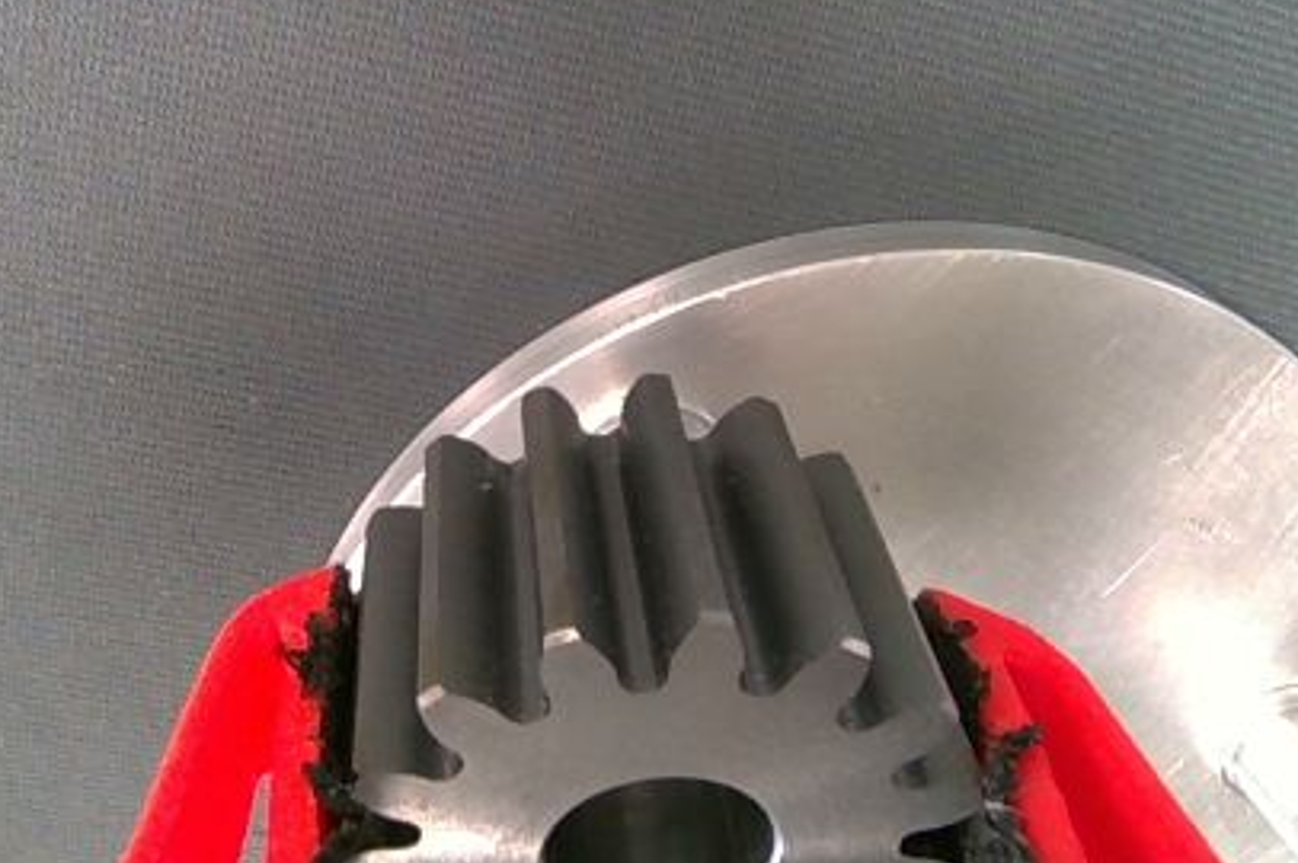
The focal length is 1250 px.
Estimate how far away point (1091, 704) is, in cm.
7.5
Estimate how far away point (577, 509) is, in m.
0.082
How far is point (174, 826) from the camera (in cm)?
6.9
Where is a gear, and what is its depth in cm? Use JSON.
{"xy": [666, 746], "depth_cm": 7.5}
